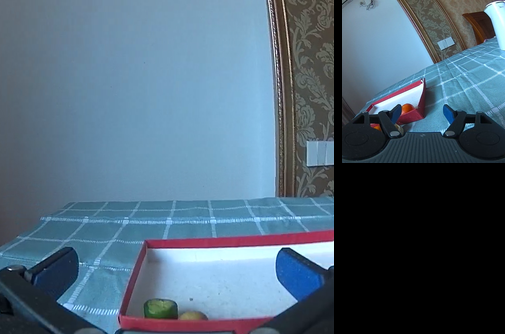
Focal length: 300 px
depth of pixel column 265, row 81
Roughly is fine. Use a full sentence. The camera is separated from pixel column 265, row 81 by 95 centimetres.
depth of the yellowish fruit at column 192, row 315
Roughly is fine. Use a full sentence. The camera is separated from the yellowish fruit at column 192, row 315 by 25 centimetres.
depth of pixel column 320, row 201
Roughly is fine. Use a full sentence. The camera is separated from pixel column 320, row 201 by 69 centimetres.
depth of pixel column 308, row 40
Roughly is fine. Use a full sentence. The camera is separated from pixel column 308, row 40 by 93 centimetres.
